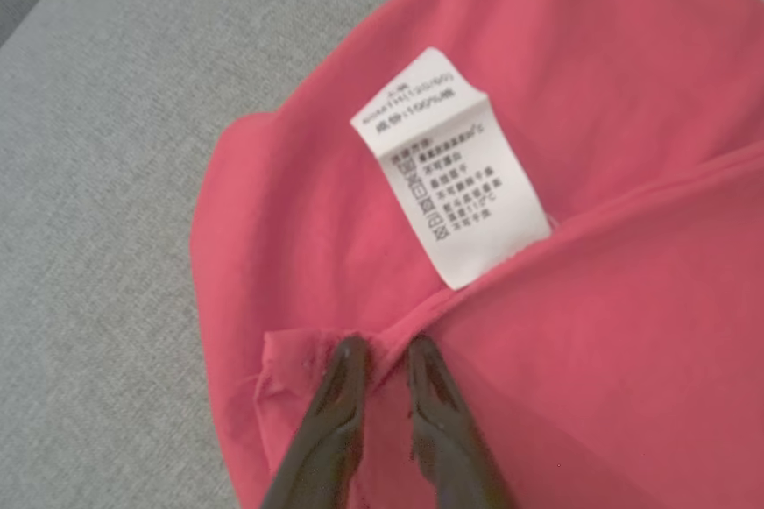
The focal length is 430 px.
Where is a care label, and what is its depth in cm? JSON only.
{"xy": [451, 174], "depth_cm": 9.3}
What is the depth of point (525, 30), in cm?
10.9
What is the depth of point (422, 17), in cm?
11.5
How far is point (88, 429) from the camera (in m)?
0.122
